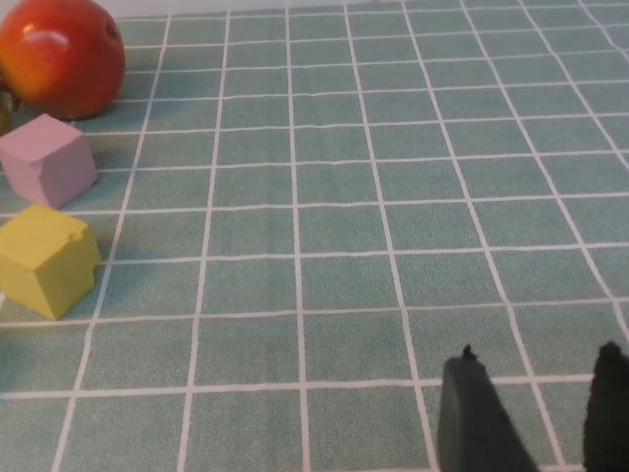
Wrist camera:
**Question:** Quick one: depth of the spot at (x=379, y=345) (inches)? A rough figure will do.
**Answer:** approx. 11 inches

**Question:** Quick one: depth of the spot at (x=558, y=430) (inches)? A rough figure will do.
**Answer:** approx. 10 inches

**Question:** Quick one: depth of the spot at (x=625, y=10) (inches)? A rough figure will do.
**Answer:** approx. 21 inches

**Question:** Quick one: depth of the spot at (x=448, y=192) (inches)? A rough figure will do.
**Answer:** approx. 14 inches

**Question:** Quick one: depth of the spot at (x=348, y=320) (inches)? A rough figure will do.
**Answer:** approx. 11 inches

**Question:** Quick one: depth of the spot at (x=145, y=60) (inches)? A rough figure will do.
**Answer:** approx. 19 inches

